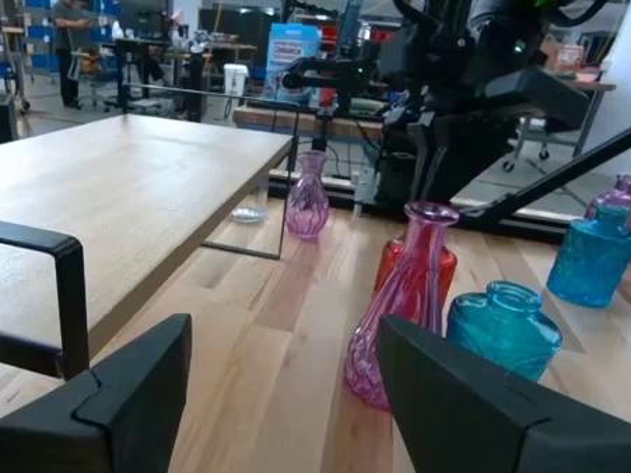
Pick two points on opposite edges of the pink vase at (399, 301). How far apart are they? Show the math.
Actual size ≈ 4.5 cm
Edges: (376, 292), (441, 319)
Size in the image = sqrt((441 - 376)^2 + (319 - 292)^2) = 70 px
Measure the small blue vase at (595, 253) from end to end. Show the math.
Actual size ≈ 11.3 cm
Edges: (575, 302), (615, 206)
Size in the image = sqrt((615 - 575)^2 + (302 - 206)^2) = 104 px
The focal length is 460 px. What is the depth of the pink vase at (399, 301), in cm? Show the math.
Distance = focal length * actual size / size in the image = 460 * 4.5 / 70 = 29.6 cm
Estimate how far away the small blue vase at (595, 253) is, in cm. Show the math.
Distance = focal length * actual size / size in the image = 460 * 11.3 / 104 = 50.0 cm
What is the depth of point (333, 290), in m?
0.489
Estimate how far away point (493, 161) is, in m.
0.350
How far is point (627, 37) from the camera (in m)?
4.355
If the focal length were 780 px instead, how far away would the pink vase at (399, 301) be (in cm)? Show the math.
Distance = focal length * actual size / size in the image = 780 * 4.5 / 70 = 50.1 cm
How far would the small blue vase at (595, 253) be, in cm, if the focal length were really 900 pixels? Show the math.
Distance = focal length * actual size / size in the image = 900 * 11.3 / 104 = 97.8 cm
